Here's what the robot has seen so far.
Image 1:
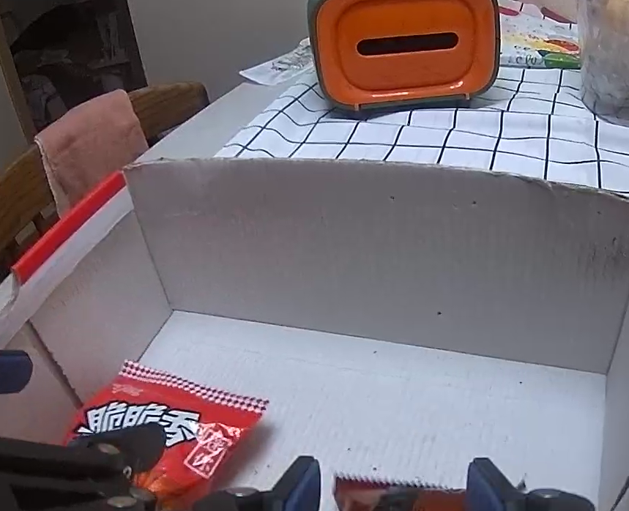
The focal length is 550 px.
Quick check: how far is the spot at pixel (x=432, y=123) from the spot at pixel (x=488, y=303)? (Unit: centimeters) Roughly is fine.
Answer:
Approximately 32 centimeters.
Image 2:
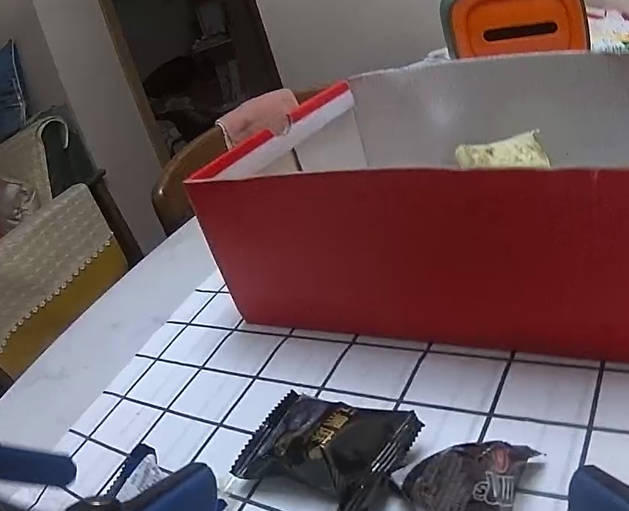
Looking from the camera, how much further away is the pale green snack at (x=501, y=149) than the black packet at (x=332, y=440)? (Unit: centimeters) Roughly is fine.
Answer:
Approximately 15 centimeters.
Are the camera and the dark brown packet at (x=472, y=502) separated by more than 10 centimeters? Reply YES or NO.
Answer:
YES.
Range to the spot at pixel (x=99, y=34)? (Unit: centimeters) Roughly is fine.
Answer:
Approximately 201 centimeters.
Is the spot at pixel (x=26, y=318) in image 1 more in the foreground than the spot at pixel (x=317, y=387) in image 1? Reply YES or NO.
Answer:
YES.
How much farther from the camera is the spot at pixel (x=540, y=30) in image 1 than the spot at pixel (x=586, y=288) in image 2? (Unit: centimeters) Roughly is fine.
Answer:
52 centimeters.
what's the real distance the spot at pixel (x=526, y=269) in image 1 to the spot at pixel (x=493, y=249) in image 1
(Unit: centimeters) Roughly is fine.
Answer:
Approximately 2 centimeters.
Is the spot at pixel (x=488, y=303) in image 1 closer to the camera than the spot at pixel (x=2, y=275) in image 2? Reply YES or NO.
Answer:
YES.
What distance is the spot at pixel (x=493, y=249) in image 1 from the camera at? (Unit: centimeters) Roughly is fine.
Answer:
Approximately 24 centimeters.
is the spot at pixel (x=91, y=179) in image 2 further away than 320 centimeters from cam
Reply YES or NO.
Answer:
NO.
